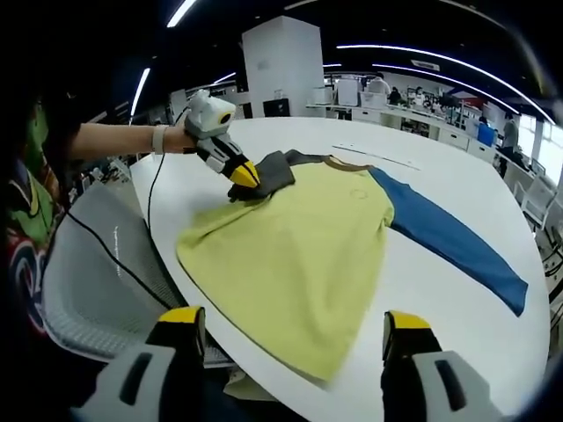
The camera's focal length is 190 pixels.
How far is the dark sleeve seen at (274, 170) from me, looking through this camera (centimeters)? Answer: The dark sleeve seen at (274, 170) lies at roughly 40 cm from the camera.
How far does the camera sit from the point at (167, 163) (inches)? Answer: The camera sees the point at (167, 163) at a depth of 28 in.
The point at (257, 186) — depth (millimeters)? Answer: Along the camera's viewing axis, the point at (257, 186) is 329 mm out.
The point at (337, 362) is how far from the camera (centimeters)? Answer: From the lens, the point at (337, 362) is about 13 cm away.
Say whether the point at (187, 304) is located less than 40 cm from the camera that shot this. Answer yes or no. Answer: yes
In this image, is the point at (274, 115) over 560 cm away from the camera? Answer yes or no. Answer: no
